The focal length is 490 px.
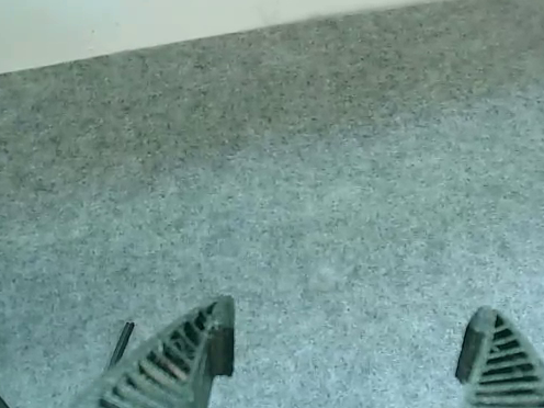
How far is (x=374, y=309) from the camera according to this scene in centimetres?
31.0

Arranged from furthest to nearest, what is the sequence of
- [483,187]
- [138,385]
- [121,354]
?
[483,187]
[121,354]
[138,385]

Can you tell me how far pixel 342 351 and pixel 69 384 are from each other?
6.26 inches

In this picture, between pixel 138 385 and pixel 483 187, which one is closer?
pixel 138 385

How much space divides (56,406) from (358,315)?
18.2 centimetres

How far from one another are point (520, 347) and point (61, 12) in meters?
0.34

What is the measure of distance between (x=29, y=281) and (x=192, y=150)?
13.3cm

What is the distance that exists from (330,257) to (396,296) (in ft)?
0.16

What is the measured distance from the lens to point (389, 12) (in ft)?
1.36

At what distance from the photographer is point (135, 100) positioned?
1.189 feet

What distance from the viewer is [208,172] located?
342 mm

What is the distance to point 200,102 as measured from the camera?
36.5 centimetres

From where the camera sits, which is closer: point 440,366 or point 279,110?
point 440,366

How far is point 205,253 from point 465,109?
8.87 inches

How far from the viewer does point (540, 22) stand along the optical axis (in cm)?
42.2

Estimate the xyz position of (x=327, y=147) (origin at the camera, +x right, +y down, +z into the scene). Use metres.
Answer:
(0.040, -0.041, 0.357)

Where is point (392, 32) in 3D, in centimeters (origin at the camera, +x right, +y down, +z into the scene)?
(9.7, -13.9, 40.5)

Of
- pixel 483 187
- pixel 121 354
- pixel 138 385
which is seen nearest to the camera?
pixel 138 385

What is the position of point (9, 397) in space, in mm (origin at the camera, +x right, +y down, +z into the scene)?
(-146, 108, 274)

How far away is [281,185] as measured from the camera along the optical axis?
0.34 metres

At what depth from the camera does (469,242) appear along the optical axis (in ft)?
1.09

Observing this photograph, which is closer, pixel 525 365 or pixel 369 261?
pixel 525 365

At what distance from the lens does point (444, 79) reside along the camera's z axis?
389mm
